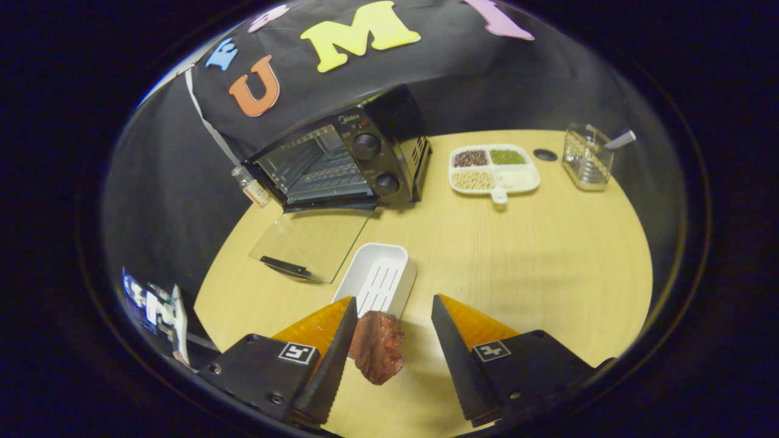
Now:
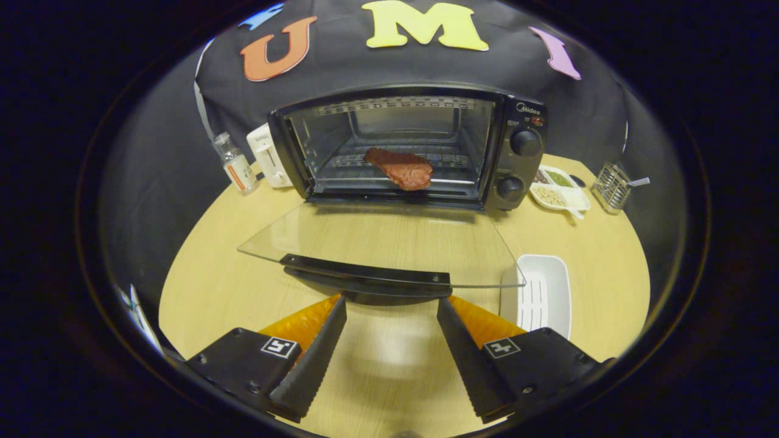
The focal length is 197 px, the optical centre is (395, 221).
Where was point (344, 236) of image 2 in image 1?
[300, 231]
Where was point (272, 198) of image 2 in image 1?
[276, 208]
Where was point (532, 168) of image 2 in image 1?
[392, 162]
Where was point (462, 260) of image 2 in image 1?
[352, 246]
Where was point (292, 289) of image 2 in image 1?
[269, 264]
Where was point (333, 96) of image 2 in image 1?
[266, 149]
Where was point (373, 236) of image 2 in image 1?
[313, 230]
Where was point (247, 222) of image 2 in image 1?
[259, 226]
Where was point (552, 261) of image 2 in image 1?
[399, 251]
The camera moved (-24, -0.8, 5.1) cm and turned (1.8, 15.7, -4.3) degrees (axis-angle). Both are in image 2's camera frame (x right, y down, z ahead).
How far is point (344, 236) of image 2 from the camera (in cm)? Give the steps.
Match in image 1: (300, 231)
Lens distortion: too large to triangulate
Depth: about 27.6 cm
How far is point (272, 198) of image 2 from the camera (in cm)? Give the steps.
Match in image 1: (276, 208)
Lens distortion: too large to triangulate
Depth: about 37.6 cm
